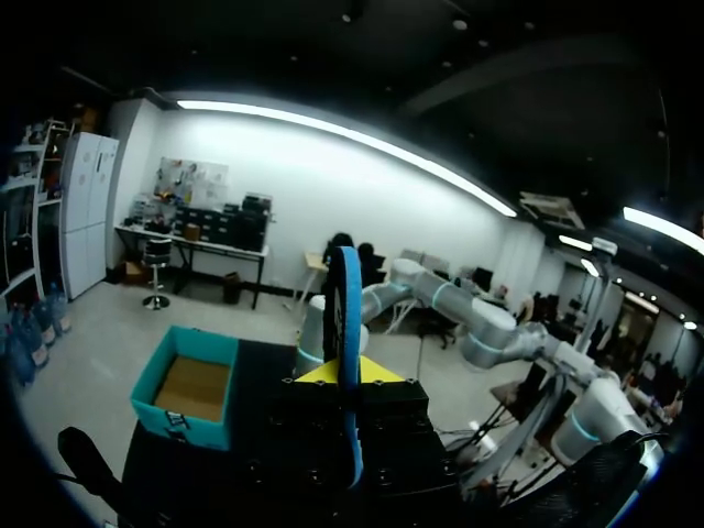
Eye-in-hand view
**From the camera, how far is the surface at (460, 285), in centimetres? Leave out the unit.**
279.7

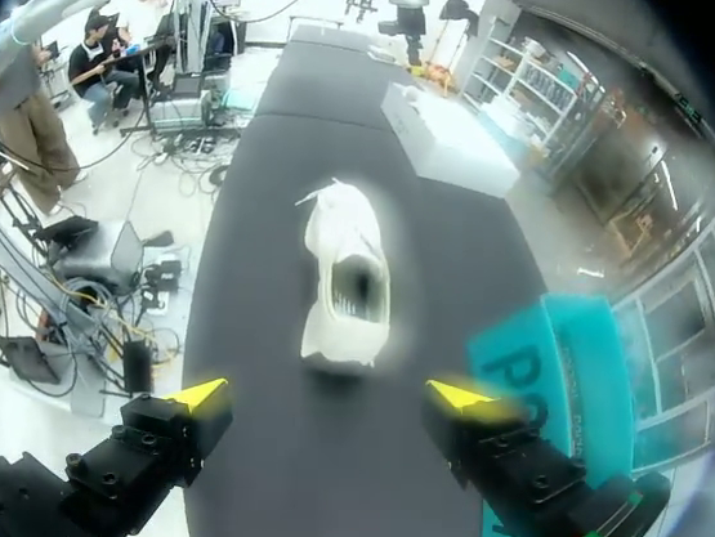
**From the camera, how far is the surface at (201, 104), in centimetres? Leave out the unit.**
141.6

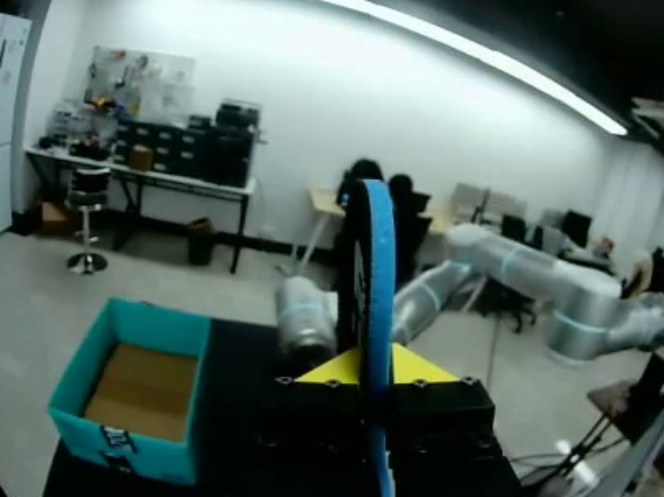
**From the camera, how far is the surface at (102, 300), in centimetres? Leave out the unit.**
202.1

